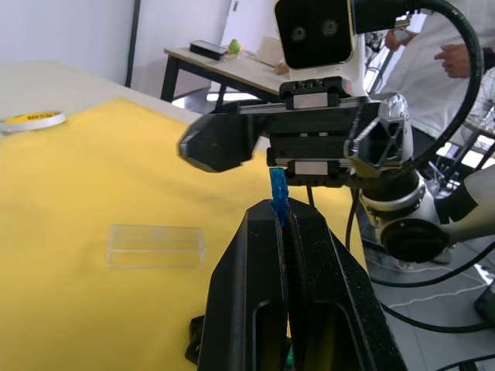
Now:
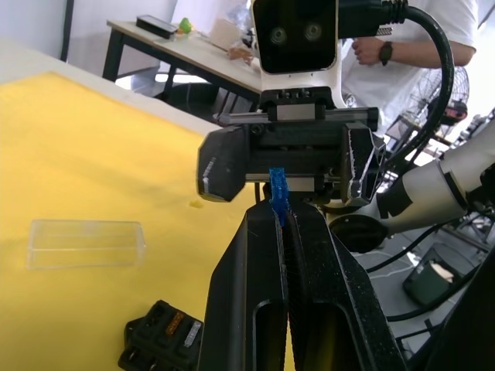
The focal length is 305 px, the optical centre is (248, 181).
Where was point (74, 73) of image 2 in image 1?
[139, 97]
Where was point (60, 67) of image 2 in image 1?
[127, 93]
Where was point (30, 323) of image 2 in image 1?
[112, 313]
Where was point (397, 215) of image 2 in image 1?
[460, 220]
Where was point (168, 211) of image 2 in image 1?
[225, 218]
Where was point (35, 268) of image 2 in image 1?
[114, 267]
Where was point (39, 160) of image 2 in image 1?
[113, 174]
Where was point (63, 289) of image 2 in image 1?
[137, 286]
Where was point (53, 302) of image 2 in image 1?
[130, 297]
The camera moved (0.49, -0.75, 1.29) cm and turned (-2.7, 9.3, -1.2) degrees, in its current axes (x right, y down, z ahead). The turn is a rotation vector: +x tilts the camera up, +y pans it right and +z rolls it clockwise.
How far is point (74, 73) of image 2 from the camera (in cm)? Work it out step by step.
Match in image 1: (139, 97)
Lens distortion: small
With the camera's turn undone = (139, 97) rotated by (2.7, -9.3, 1.2) degrees = (79, 71)
Disparity in x = 79 - 74 = 5 px, too small to triangulate
Depth ≈ 62.0 cm
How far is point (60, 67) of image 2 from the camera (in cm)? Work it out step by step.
Match in image 1: (127, 93)
Lens distortion: small
With the camera's turn undone = (127, 93) rotated by (2.7, -9.3, 1.2) degrees = (65, 66)
Disparity in x = 65 - 60 = 5 px, too small to triangulate
Depth ≈ 61.4 cm
